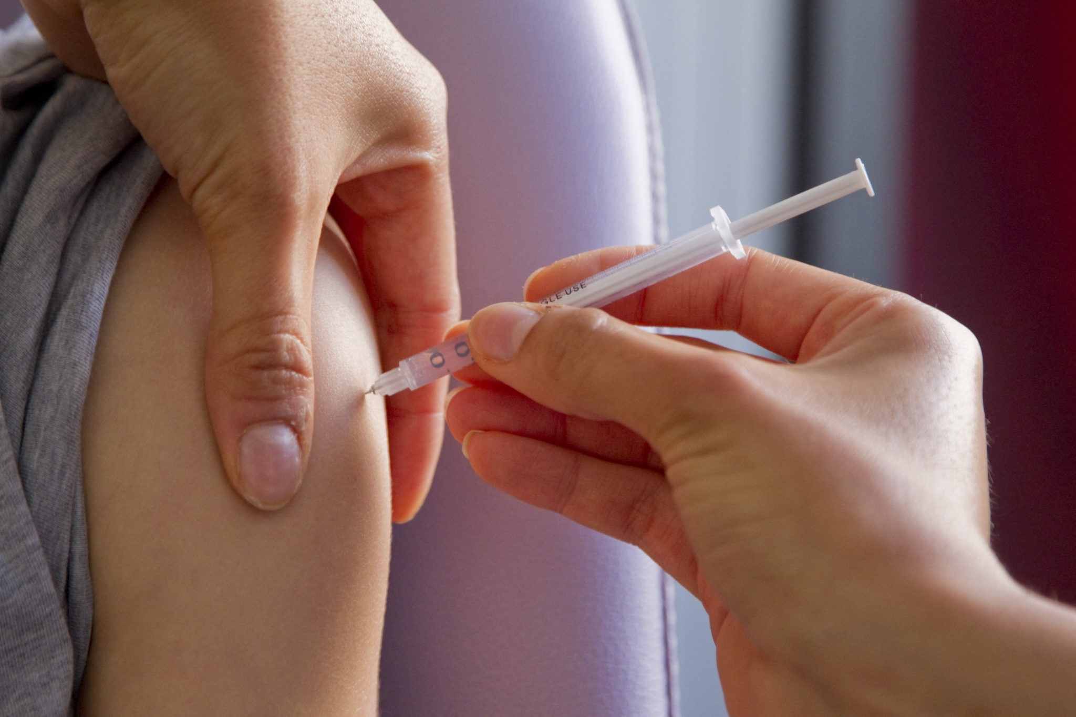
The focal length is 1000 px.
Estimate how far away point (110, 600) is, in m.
0.168
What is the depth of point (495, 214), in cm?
25.9
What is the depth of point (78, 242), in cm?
18.3
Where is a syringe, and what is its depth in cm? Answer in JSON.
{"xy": [634, 275], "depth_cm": 19.8}
